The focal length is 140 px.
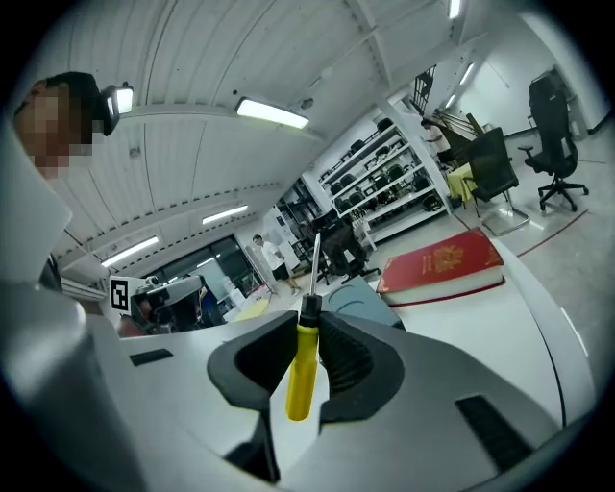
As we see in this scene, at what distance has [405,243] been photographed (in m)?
2.346

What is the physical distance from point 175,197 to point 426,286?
11.045 feet

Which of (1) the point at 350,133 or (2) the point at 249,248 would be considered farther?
(1) the point at 350,133

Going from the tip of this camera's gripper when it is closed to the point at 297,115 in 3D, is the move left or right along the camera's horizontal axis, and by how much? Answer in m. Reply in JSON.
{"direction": "left", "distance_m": 0.137}

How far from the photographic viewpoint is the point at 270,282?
16.436ft

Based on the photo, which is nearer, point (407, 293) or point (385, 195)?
point (407, 293)

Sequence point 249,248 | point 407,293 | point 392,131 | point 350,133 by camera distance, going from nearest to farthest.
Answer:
point 407,293
point 392,131
point 249,248
point 350,133

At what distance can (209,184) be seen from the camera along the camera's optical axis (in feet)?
8.072

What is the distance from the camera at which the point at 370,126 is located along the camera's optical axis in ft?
20.686

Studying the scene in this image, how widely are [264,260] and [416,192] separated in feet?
15.547

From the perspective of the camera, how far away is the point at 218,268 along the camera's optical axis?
4622 mm

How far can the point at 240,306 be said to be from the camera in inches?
159.70

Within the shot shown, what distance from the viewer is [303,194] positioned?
6.963 m

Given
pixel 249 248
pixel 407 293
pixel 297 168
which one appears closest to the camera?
pixel 407 293

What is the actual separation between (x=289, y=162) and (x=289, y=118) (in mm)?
2036

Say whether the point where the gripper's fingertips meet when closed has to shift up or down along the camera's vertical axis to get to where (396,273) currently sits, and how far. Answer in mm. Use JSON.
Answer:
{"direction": "down", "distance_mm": 28}

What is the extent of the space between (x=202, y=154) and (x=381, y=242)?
3740mm

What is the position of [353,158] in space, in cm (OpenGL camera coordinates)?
(90.2, 168.3, -259.3)

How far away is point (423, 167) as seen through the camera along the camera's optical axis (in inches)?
86.53

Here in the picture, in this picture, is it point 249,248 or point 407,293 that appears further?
point 249,248

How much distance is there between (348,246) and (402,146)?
7.185ft

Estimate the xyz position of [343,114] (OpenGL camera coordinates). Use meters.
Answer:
(0.808, 2.891, -2.618)

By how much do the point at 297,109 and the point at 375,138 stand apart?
148.4cm

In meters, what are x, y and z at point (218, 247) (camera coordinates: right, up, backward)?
(-3.278, -0.177, -4.878)

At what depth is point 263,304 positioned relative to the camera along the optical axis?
1324mm

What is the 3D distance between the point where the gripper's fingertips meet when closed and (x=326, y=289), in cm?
266.8

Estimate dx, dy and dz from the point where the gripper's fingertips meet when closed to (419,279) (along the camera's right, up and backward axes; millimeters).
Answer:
(252, -27, -162)
